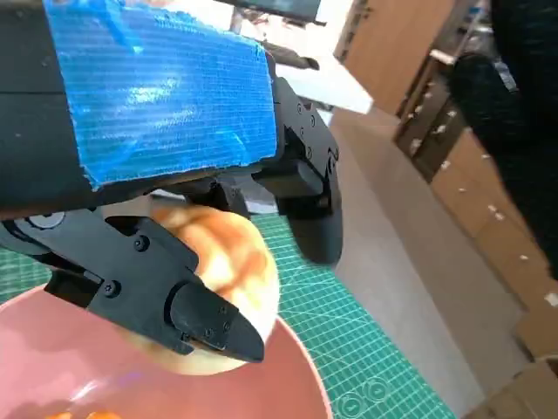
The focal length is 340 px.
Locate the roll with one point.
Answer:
[222, 263]

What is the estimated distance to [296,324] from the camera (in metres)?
0.349

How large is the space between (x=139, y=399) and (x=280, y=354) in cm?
10.7

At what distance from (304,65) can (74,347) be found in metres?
1.133

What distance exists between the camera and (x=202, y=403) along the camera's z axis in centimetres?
24.7

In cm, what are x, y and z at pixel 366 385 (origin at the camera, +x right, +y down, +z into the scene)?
(8.2, 16.0, 31.3)

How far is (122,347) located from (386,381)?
0.238 metres

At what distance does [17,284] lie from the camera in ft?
0.978

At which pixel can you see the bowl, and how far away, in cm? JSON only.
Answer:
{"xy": [296, 384], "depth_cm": 21.1}

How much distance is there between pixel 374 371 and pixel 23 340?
0.286 metres

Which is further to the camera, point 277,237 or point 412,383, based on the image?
point 277,237

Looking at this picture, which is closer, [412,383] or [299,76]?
[412,383]

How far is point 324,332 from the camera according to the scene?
351 millimetres

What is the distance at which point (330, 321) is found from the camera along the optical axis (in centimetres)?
36.5

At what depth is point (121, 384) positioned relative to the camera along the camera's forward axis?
23.9cm

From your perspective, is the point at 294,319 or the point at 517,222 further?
the point at 517,222

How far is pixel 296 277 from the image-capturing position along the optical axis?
408 millimetres

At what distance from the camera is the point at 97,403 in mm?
227

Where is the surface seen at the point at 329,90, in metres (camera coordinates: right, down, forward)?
(0.164, -0.387, 1.089)
